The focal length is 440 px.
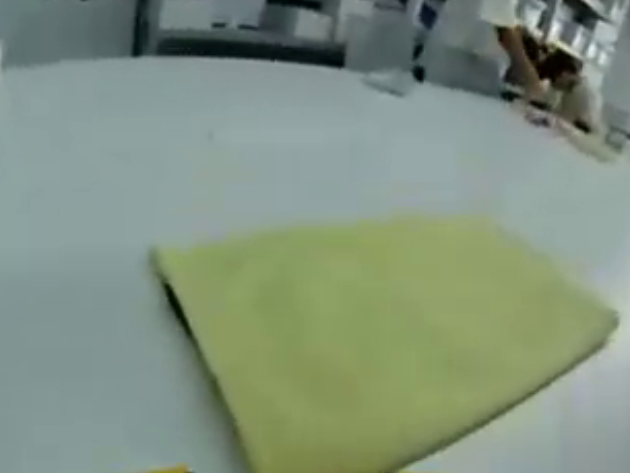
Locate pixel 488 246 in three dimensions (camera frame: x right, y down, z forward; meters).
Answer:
(0.184, 0.008, 0.440)

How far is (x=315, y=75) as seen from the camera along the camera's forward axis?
107.2cm

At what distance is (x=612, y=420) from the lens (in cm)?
26.0

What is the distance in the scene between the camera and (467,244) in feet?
1.409

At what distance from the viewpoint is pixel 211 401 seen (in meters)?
0.220

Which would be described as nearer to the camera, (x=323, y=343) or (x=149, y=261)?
(x=323, y=343)

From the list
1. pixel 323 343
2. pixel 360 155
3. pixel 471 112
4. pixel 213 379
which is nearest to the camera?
pixel 213 379

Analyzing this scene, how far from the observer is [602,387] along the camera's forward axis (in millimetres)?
290

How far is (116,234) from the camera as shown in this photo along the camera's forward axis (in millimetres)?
330

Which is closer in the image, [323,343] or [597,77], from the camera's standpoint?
[323,343]

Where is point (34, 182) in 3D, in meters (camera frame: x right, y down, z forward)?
(-0.280, -0.061, 0.374)

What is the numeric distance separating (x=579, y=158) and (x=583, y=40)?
334.6 centimetres

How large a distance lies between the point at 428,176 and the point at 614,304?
0.299m

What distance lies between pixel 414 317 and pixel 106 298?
21.9 centimetres

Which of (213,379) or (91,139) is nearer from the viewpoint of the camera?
(213,379)

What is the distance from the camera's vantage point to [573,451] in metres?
0.230

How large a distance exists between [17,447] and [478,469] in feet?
0.819

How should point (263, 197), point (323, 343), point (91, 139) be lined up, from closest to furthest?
point (323, 343), point (263, 197), point (91, 139)

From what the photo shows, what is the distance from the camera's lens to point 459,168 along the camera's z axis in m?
0.659

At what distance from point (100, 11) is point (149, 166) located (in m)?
2.329

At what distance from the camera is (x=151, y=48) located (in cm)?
193.0

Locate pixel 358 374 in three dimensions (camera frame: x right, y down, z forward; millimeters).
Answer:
(27, 84, 257)

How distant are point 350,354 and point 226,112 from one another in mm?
492
